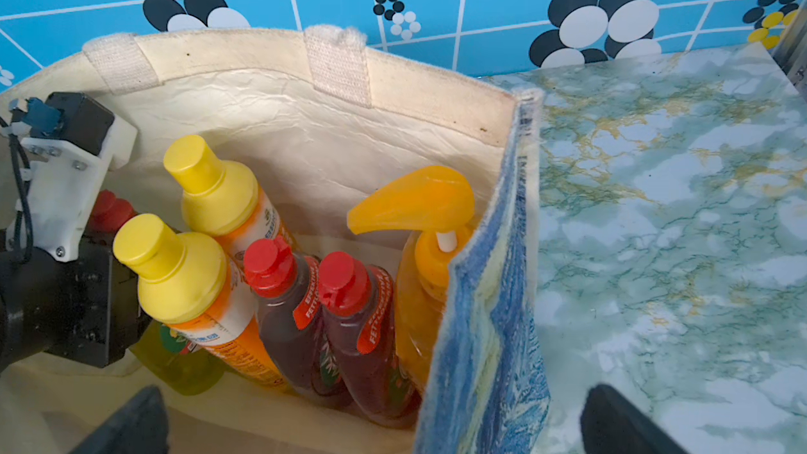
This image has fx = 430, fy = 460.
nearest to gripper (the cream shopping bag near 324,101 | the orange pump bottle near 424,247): The orange pump bottle.
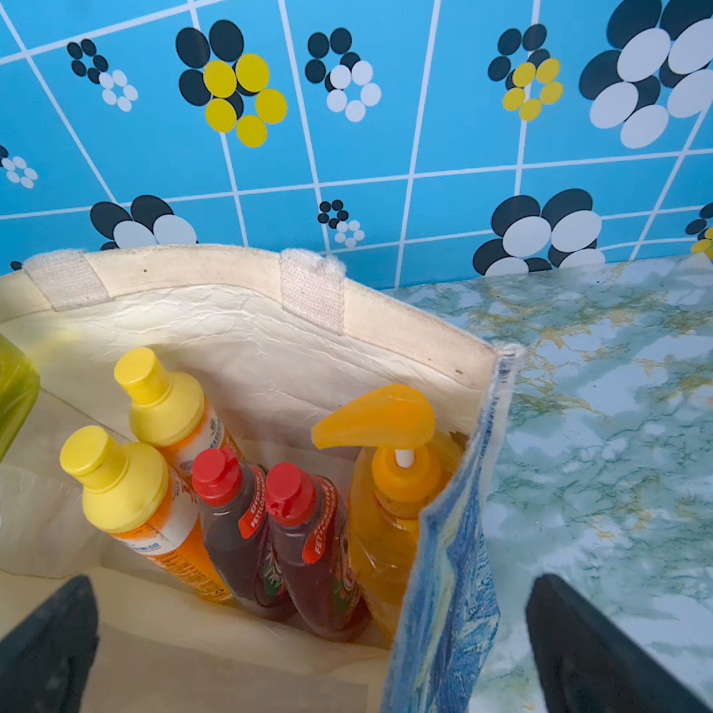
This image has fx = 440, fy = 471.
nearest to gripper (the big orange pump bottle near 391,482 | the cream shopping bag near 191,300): The big orange pump bottle.
